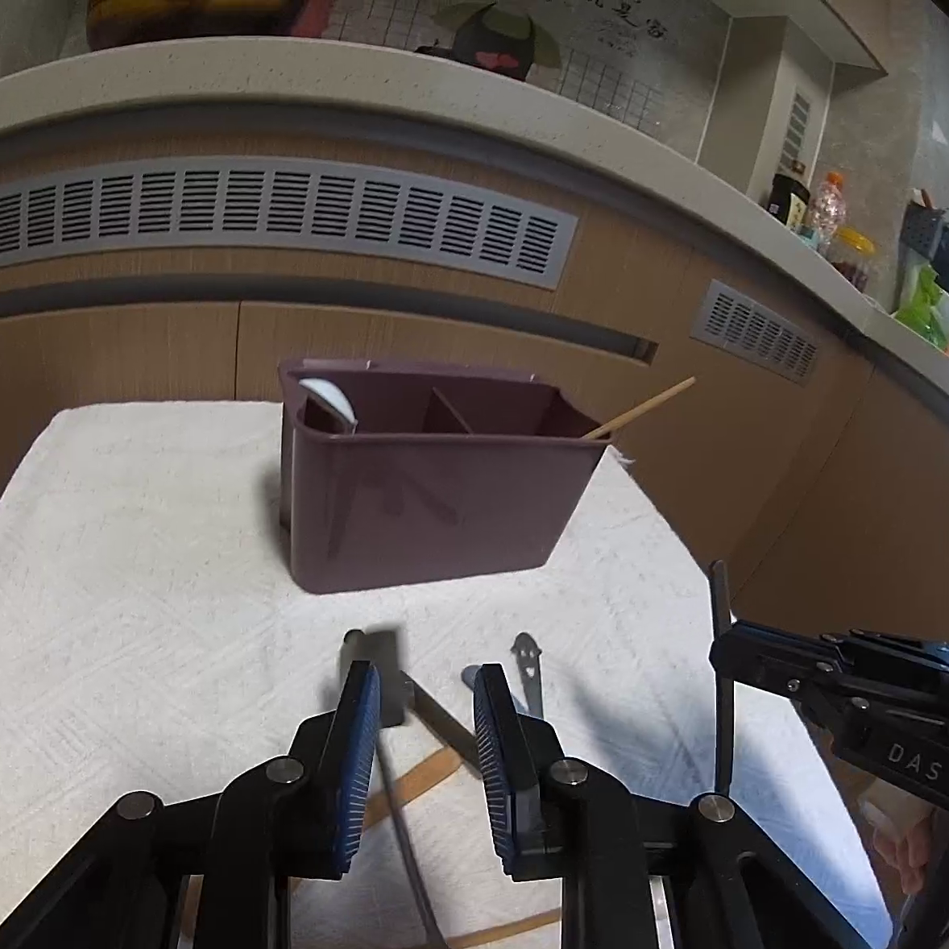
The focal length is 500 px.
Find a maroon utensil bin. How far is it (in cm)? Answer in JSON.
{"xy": [463, 470], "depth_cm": 25.1}
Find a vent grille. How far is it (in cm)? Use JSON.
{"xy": [732, 321], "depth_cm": 47.9}
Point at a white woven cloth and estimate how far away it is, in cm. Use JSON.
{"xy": [132, 638], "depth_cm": 22.5}
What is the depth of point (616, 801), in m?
0.068
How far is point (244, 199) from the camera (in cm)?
31.1
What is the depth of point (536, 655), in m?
0.280
